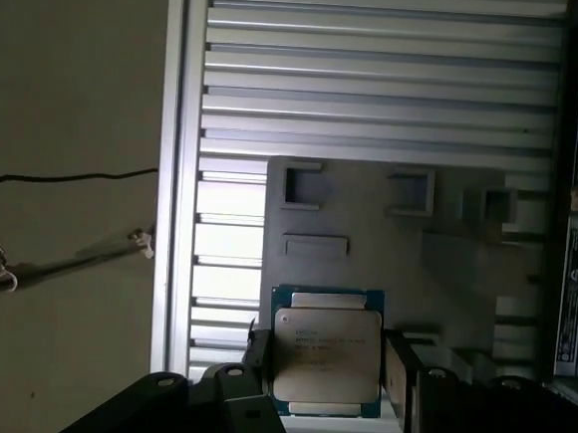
* **the slatted table located at (375, 70) or the cpu located at (327, 347) in front:** The cpu
* **camera-to-grey tray located at (375, 243) distance:** 358 mm
* **pixel (362, 288)-to-pixel (64, 370) depth gap:** 872 mm
* **pixel (199, 171) camera distance:** 370 mm
* **true distance pixel (64, 370) to the cpu located at (327, 347):** 1368 mm
* **pixel (124, 144) z-depth:** 1205 mm
* **camera range to pixel (189, 53):** 367 mm
